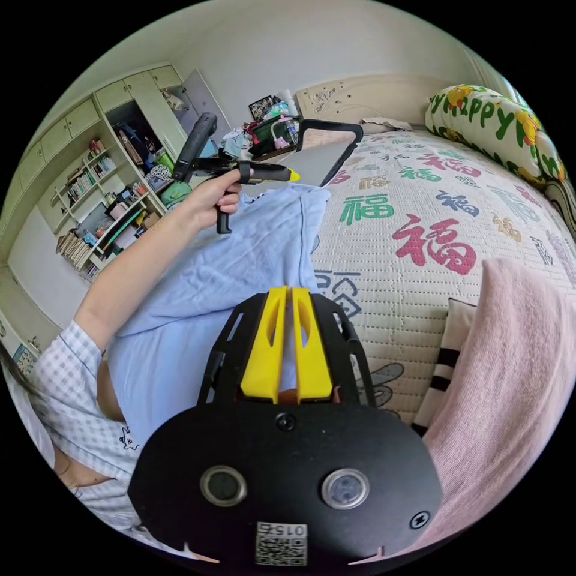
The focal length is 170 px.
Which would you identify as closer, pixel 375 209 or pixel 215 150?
pixel 375 209

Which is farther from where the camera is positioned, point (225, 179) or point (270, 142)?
point (270, 142)

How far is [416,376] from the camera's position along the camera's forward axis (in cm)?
11.9

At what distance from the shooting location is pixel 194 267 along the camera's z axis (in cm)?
36.0

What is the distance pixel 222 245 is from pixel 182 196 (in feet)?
8.201

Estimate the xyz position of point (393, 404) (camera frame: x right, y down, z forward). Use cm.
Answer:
(9.5, 10.2, 11.5)

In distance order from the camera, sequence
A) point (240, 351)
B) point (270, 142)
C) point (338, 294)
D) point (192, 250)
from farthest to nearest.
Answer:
point (270, 142) → point (192, 250) → point (338, 294) → point (240, 351)

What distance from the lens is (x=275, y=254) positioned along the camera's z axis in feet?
0.825

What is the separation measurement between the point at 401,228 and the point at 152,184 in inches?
111.61

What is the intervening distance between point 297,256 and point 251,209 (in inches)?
13.20

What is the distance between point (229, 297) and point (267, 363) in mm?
188

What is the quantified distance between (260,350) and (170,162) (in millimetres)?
2976

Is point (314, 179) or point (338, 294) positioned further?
point (314, 179)

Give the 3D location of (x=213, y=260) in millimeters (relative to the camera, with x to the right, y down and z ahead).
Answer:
(-163, -66, 343)

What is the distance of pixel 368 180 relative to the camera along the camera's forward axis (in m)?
0.375

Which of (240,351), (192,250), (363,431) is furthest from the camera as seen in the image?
(192,250)

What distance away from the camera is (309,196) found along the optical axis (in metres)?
0.333

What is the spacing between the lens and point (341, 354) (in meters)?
0.071

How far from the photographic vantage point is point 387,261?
20.5cm

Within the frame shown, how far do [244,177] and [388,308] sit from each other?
29.0cm

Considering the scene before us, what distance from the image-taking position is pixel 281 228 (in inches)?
11.70

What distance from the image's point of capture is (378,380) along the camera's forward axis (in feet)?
0.437

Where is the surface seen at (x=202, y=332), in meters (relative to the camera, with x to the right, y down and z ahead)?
(-0.131, 0.063, 0.232)
